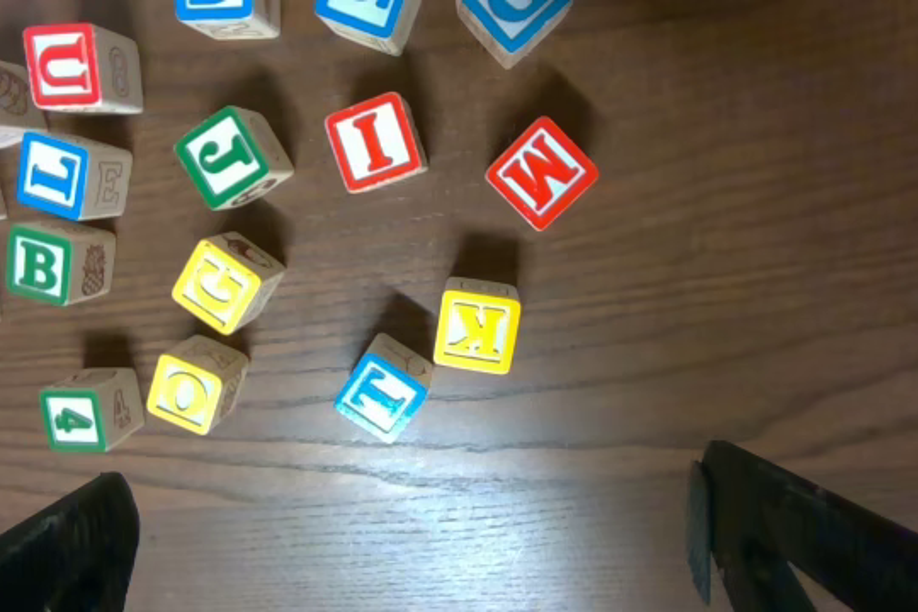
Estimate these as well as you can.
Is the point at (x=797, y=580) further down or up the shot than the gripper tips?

down

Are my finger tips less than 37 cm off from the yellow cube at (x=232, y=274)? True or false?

true

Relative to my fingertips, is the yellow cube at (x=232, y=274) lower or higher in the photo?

higher

